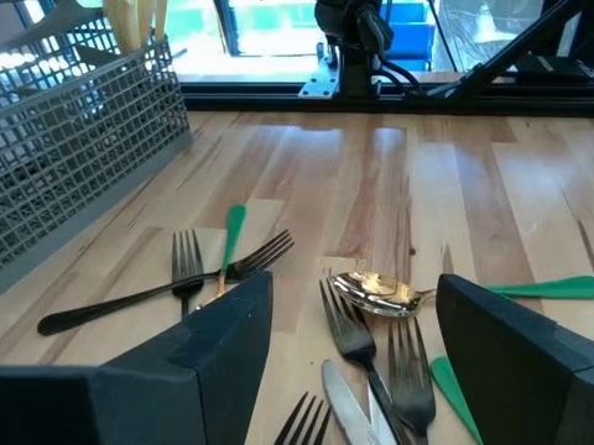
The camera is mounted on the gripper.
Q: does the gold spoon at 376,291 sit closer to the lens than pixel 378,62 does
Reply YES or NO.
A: YES
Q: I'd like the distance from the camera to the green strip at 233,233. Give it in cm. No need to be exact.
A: 38 centimetres
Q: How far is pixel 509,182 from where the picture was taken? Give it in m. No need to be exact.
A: 0.41 metres
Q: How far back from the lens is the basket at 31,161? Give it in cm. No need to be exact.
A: 36 centimetres
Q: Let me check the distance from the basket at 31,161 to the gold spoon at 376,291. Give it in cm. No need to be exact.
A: 31 centimetres
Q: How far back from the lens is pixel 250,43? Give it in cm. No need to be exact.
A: 305 centimetres
